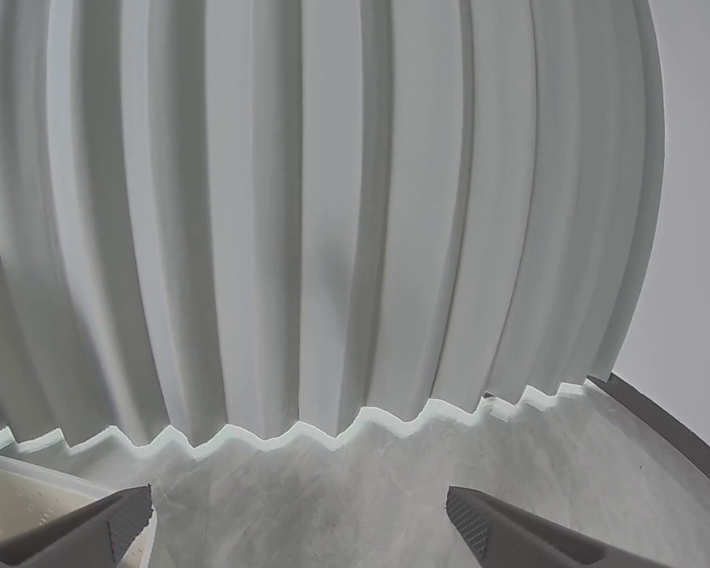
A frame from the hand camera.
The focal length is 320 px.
Q1. Work out how far pixel 182,554 is from the camera's viewpoint. Measure in m. Tell me briefly.
A1. 0.433 m from the camera.

Q2. Work out how far pixel 413,304 is from the camera's viewpoint. Measure in m. Tell me briefly.
A2. 0.827 m from the camera.

Q3. Work out how far pixel 269,522 is from the camera's viewpoint. Measure in m. Tell me briefly.
A3. 0.558 m from the camera.

Q4. Work out how far pixel 576,292 is from the camera's viewpoint. Measure in m. Tell me briefly.
A4. 0.986 m from the camera.

Q5. Work out how far pixel 219,73 is from the camera's viewpoint. Measure in m. Tell me briefly.
A5. 0.565 m from the camera.

Q6. Work out how far pixel 217,240 is from the camera's viewpoint. Measure in m. Tell me briefly.
A6. 0.669 m from the camera.

Q7. How far does pixel 149,70 lie from the point of view of this shot (m)? Tell me briefly.
A7. Maybe 0.470 m.

Q8. How far off is pixel 149,70 from pixel 217,240 (m)? Tell me briefly.
A8. They're about 0.384 m apart.

